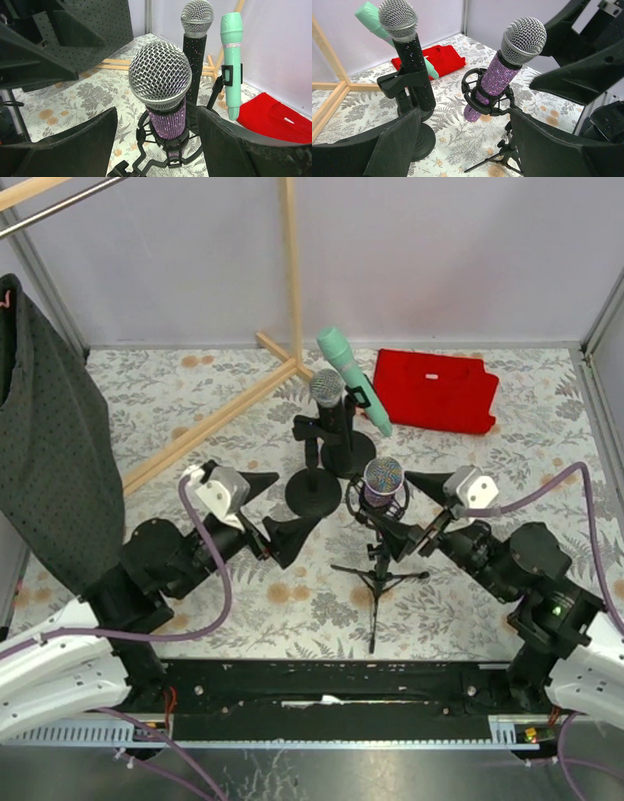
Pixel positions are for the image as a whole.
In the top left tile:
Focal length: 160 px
Q1. Which one is farther, camera-wise: the surface at (189, 162) or the mint-green microphone at (231, 37)?
A1. the mint-green microphone at (231, 37)

Q2. Which one is farther, camera-wise: the surface at (85, 81) or the surface at (30, 44)?
A2. the surface at (85, 81)

Q3. Which one is farther, camera-wise: the surface at (49, 51) or the surface at (193, 91)?
A3. the surface at (49, 51)

Q4. Which one is farther, camera-wise: the surface at (20, 120) or the surface at (188, 160)?
A4. the surface at (20, 120)

